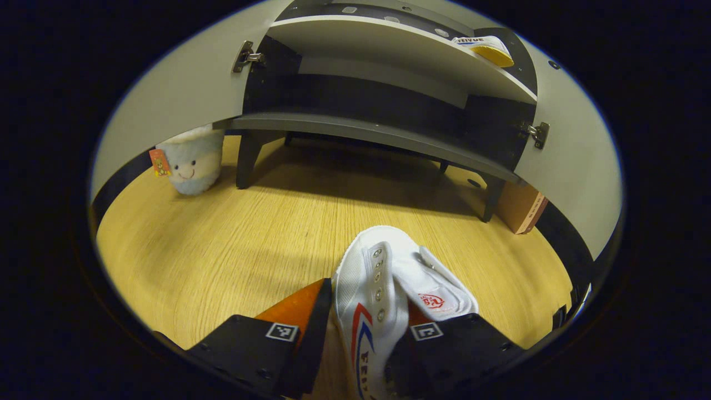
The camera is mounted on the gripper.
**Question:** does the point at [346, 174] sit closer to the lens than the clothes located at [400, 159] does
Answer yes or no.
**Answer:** No clothes in view, so I can't say.

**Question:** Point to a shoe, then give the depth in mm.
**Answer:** [383, 300], 105 mm

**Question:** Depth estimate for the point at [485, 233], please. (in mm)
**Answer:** 267 mm

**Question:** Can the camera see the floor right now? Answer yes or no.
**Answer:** yes

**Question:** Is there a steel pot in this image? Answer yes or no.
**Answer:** no

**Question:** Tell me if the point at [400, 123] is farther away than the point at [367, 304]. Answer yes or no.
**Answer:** yes

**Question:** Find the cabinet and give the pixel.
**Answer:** [389, 94]

